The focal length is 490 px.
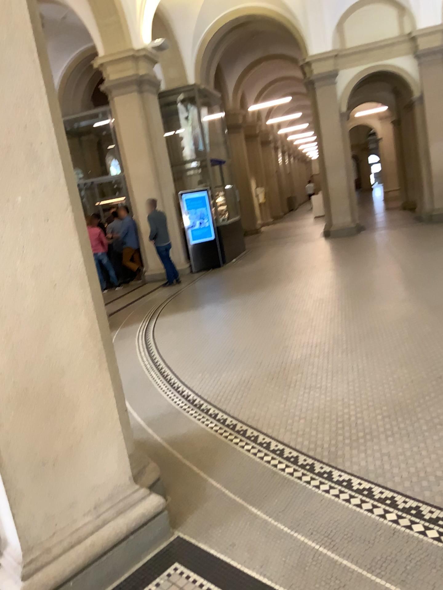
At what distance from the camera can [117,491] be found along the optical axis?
7.20ft

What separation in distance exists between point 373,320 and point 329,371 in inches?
49.1

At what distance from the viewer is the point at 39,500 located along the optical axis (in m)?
1.92

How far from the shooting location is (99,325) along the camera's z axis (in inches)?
84.8

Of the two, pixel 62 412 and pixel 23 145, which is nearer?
pixel 23 145

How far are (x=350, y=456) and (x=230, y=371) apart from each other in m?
1.77

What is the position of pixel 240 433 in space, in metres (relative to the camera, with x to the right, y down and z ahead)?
(0.11, 0.89, 3.13)

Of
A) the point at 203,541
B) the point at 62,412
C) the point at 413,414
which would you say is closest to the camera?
the point at 62,412

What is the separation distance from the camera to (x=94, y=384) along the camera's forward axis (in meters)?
2.10

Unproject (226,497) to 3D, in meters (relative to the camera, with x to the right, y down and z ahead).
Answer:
(0.02, 1.03, 2.47)

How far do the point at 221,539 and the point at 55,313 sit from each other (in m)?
1.22

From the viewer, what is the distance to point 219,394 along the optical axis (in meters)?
3.83

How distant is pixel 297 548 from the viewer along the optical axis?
6.70ft

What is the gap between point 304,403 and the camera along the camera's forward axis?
11.2 feet

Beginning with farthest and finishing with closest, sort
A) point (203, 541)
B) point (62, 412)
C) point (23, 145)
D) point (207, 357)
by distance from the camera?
point (207, 357) → point (203, 541) → point (62, 412) → point (23, 145)

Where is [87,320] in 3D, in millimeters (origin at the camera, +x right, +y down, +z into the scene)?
(-572, 115, 2090)

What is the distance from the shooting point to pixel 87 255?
2.13 m

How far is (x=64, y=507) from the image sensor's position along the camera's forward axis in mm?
2002

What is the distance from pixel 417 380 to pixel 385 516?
4.96ft

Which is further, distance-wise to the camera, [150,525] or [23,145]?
[150,525]

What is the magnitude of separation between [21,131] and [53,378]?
3.15 feet

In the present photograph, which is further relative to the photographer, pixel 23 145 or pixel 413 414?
pixel 413 414

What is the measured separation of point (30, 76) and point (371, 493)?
7.63ft
